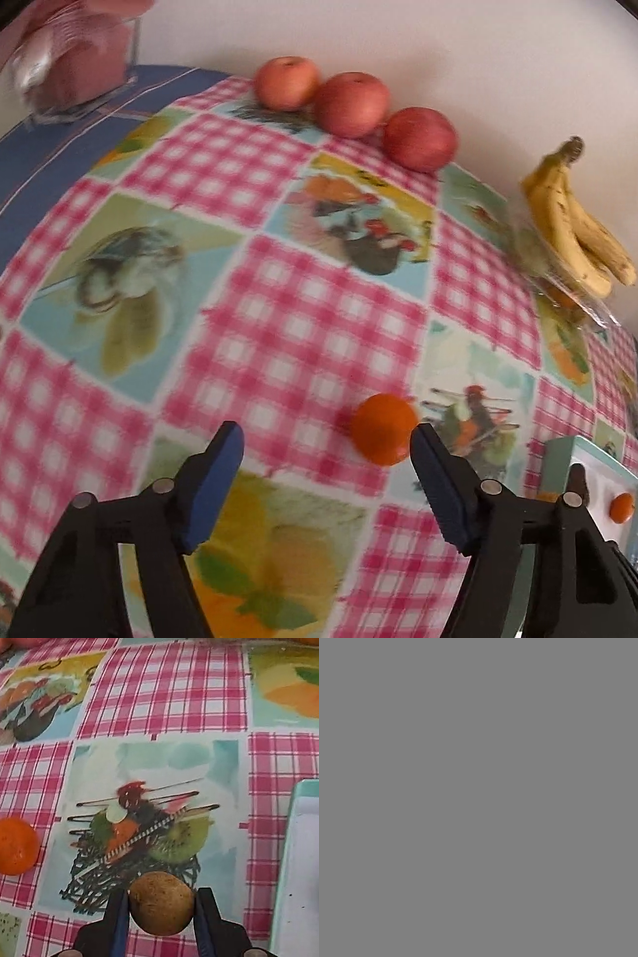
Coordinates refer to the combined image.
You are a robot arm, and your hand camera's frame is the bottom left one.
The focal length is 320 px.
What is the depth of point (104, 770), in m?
0.20
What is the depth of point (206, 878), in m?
0.16
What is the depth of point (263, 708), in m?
0.19
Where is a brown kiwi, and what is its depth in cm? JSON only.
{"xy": [162, 916], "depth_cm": 10.2}
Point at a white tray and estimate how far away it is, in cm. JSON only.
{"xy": [314, 790], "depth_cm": 14.2}
